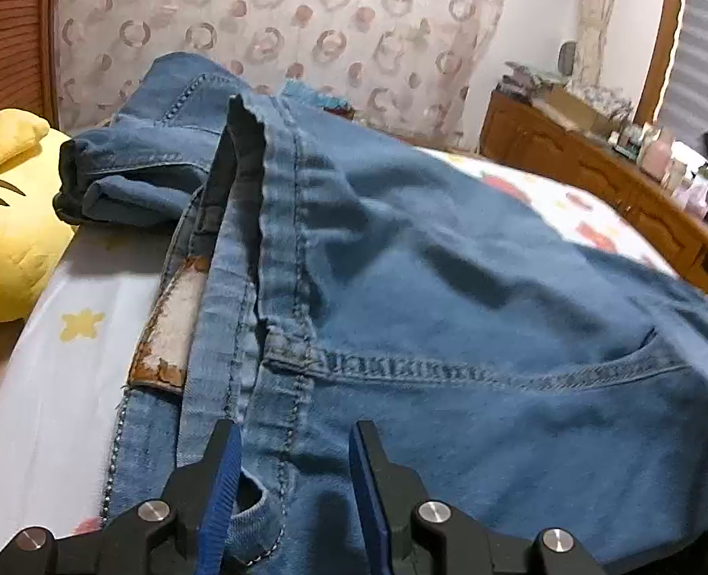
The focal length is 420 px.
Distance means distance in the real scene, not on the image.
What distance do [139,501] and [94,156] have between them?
18.6 cm

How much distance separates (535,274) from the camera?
0.23 m

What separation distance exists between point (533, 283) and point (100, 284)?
236 mm

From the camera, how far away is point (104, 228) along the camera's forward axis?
0.781 feet

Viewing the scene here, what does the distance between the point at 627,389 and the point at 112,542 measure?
0.21 meters

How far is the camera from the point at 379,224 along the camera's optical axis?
192mm

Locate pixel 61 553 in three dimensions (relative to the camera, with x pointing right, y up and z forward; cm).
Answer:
(-5.3, -4.9, 5.2)

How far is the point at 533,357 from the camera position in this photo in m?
0.18

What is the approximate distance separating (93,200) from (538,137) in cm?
200.8

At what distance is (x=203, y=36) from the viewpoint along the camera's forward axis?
156.4 centimetres

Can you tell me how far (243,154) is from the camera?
0.546 ft

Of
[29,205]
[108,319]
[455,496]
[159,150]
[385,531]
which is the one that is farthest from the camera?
[29,205]

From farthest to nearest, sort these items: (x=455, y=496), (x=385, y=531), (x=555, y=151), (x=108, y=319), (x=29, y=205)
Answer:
(x=555, y=151), (x=29, y=205), (x=108, y=319), (x=455, y=496), (x=385, y=531)

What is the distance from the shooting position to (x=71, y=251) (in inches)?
8.39

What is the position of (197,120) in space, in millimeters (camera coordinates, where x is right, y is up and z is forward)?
(-128, 147, 323)

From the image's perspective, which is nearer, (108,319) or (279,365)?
(279,365)

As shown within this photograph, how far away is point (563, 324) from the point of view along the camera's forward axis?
0.20 meters

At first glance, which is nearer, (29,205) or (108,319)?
(108,319)

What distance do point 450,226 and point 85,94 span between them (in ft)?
6.71

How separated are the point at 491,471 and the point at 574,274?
169mm

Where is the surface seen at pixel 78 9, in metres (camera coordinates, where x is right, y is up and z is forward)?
(-1.147, 1.314, 1.268)

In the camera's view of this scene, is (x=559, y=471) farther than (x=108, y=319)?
No

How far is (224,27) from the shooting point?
156.9 centimetres
